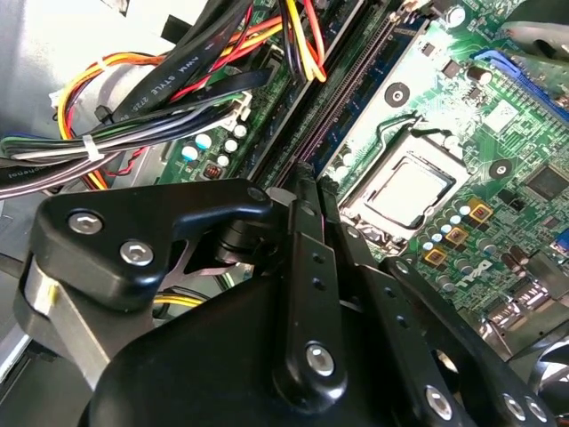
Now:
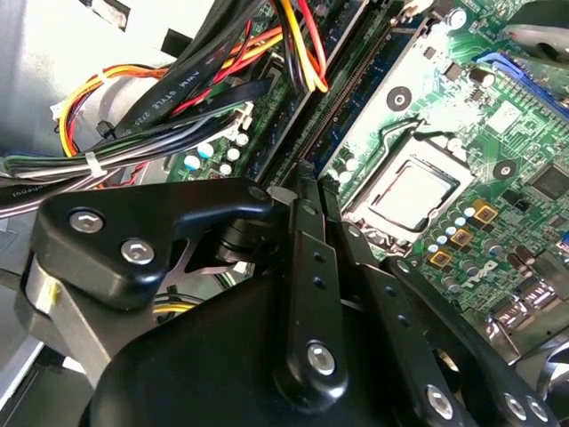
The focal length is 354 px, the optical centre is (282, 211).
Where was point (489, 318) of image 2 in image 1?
[482, 318]
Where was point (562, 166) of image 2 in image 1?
[557, 167]
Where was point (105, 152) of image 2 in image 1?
[103, 135]
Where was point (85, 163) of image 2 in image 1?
[82, 145]
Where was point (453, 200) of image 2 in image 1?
[449, 198]
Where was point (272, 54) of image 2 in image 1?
[272, 46]
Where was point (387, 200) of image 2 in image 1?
[383, 196]
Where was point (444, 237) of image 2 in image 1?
[440, 235]
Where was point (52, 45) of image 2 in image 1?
[52, 33]
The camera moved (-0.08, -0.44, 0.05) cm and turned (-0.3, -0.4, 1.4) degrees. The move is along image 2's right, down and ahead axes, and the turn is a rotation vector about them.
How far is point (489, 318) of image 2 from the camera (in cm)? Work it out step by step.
Same point in image 1: (482, 318)
Lens distortion: small
With the camera's turn undone = (482, 318) rotated by (0.3, 0.4, -1.4) degrees = (488, 311)
Shift in y = 311 - 318 = -7 px, too small to triangulate
Depth: about 25.0 cm
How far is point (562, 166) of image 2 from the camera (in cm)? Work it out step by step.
Same point in image 1: (557, 167)
Lens distortion: small
With the camera's turn undone = (557, 167) rotated by (0.3, 0.4, -1.4) degrees = (560, 158)
Shift in y = 158 - 166 = -8 px, too small to triangulate
Depth: about 18.7 cm
